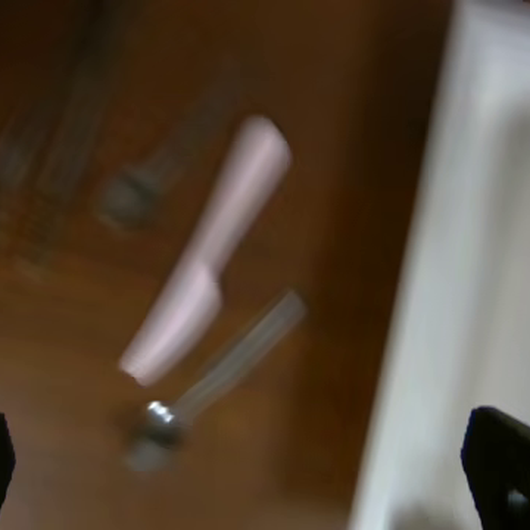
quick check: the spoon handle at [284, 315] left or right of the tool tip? Right.
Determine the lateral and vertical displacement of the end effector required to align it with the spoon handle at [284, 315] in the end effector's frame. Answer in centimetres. Right 2.7 cm and down 8.6 cm.
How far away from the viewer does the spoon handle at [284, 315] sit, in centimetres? About 29.6 cm.
